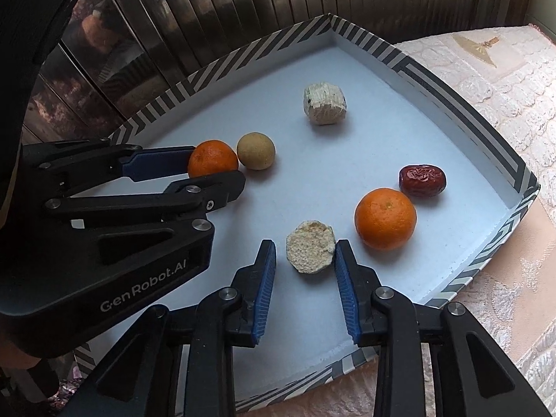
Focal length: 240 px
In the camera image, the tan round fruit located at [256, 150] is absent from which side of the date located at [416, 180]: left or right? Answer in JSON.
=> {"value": "right"}
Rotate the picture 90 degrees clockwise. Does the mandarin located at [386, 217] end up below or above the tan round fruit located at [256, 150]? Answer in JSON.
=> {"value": "below"}
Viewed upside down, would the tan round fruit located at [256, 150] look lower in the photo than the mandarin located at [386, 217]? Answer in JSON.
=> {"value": "yes"}
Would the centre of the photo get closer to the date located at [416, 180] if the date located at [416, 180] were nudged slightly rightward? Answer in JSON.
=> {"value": "no"}
